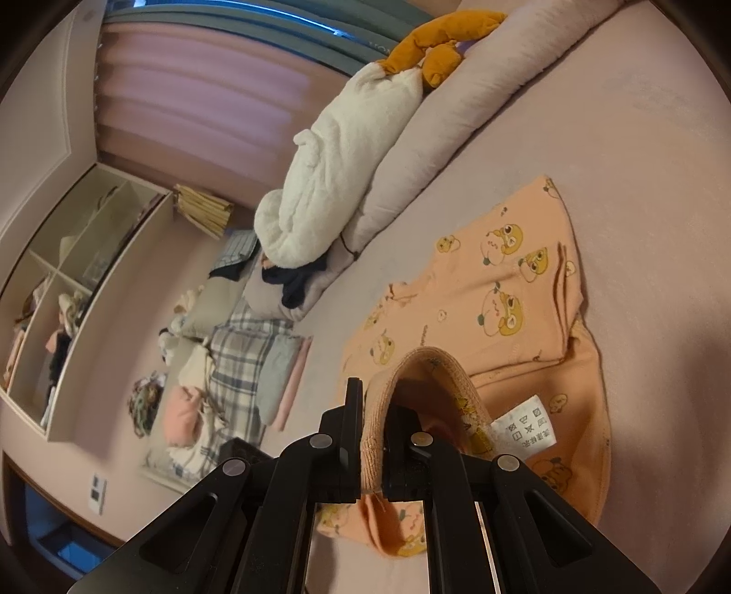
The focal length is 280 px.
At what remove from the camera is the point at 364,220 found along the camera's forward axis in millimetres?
546

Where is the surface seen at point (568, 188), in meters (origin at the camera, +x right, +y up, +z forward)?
(0.162, 0.101, 0.164)

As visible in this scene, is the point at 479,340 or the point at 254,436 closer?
the point at 479,340

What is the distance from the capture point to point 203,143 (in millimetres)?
1164

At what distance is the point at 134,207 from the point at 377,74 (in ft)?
5.711

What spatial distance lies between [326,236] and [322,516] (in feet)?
1.660

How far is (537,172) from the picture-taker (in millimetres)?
203

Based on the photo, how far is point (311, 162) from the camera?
469 millimetres

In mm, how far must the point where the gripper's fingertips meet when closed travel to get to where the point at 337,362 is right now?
365

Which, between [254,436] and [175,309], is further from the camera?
[175,309]

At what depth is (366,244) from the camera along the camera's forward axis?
24.07 inches

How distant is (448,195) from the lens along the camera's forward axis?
0.351 metres

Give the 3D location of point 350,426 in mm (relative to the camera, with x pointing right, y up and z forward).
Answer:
(-4, -36, 86)

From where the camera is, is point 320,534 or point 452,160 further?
point 452,160

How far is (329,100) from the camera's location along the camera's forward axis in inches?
38.51

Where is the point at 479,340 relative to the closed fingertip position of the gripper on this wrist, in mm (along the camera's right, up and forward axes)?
(89, 17, 78)

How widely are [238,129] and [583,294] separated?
5.131ft

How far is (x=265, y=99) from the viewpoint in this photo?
0.983m

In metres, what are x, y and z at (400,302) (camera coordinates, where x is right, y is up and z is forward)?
(0.046, 0.017, 0.358)

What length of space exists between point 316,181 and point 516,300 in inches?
17.21

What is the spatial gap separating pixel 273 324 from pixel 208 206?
92.7 cm

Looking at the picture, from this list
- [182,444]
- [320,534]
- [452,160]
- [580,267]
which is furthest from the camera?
[182,444]

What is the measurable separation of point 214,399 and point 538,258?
101.3 centimetres

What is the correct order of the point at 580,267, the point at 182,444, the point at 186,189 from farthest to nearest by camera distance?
the point at 186,189 → the point at 182,444 → the point at 580,267

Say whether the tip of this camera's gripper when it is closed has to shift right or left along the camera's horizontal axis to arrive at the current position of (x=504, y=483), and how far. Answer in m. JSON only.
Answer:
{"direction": "right", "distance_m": 0.035}

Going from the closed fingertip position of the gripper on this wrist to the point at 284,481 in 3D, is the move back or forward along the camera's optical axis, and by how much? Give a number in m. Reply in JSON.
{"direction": "back", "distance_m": 0.070}

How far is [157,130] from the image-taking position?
105.7cm
